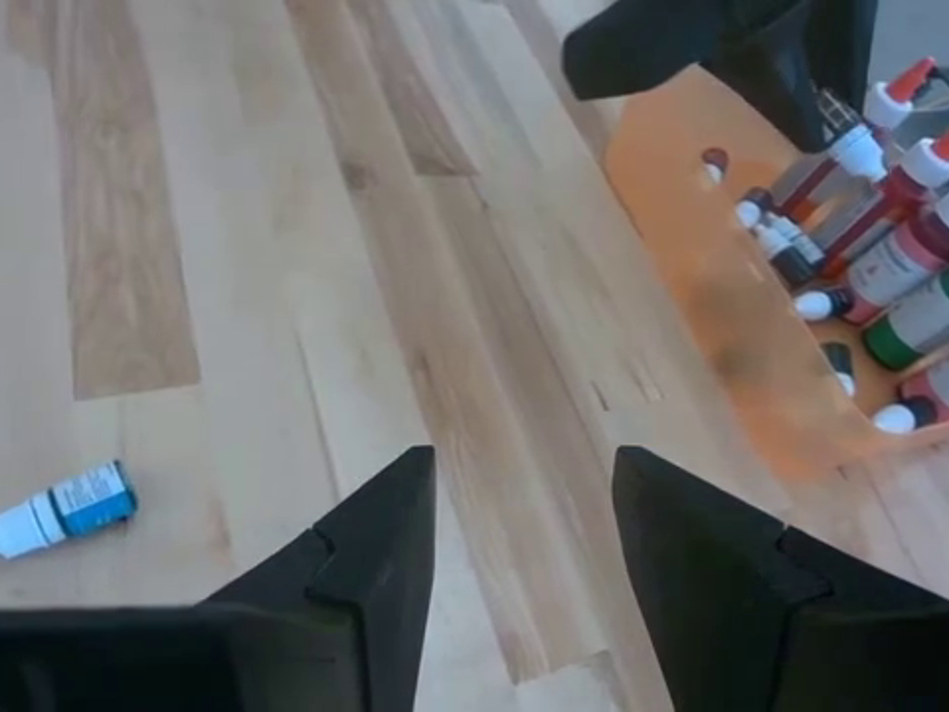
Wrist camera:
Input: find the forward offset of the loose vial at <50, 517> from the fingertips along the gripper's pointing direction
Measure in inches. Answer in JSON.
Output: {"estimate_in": 3.1}
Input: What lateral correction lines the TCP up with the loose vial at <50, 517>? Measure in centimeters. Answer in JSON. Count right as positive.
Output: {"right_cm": -14.5}
